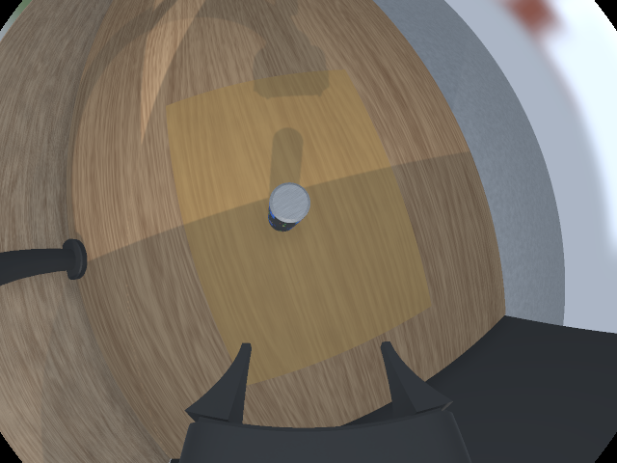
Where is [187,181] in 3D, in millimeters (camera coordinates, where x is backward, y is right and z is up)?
(-388, -231, 95)

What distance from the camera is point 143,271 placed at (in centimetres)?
35.7

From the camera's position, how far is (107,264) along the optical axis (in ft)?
1.114

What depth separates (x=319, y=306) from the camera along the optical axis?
41.4 cm

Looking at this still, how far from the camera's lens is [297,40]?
18.32 inches

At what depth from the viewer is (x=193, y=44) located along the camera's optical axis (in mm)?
412

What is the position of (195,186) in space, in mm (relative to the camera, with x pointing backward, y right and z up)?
(-391, -214, 85)

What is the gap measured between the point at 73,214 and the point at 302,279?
54.9 cm

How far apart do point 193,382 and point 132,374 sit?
5.99 inches

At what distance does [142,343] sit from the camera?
33.9 cm

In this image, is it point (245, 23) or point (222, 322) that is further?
point (245, 23)

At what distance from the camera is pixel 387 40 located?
529 mm

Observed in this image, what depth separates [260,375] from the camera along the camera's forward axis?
0.380 metres

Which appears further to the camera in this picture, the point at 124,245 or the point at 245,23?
the point at 245,23

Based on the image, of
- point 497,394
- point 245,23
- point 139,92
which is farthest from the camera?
point 245,23

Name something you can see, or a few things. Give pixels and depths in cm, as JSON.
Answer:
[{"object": "can", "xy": [287, 205], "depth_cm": 28.4}]

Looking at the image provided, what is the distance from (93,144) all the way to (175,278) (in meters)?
0.401

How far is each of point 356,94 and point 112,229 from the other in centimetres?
62.5
